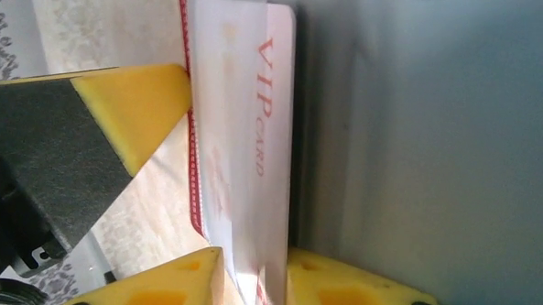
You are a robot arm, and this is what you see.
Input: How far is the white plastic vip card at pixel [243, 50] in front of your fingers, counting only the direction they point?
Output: 0.4 in
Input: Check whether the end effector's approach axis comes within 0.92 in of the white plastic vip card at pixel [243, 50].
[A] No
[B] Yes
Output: [A] No
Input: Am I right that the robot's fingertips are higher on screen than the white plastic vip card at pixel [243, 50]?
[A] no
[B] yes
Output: [A] no
